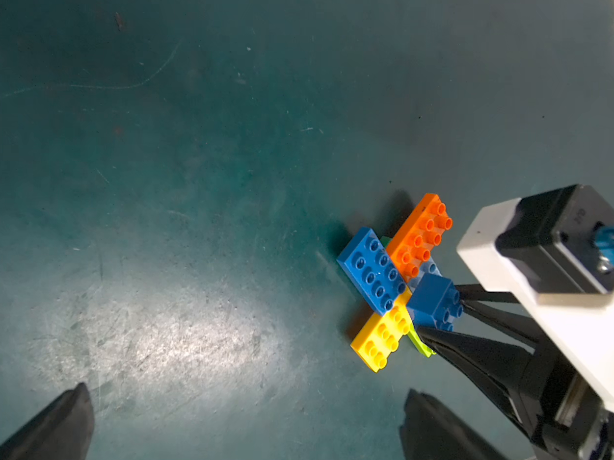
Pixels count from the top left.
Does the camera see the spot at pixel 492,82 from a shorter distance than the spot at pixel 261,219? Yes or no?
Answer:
No.
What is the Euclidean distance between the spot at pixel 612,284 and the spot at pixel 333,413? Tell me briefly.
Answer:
Looks like 8.1 in.
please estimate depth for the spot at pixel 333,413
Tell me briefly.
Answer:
11.2 in or so.
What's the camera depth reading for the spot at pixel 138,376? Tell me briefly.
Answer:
Depth: 7.2 in.
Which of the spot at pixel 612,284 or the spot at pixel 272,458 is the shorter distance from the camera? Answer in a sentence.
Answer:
The spot at pixel 612,284 is the nearer one.
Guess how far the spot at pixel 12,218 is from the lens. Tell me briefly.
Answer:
Estimated at 5.3 in.
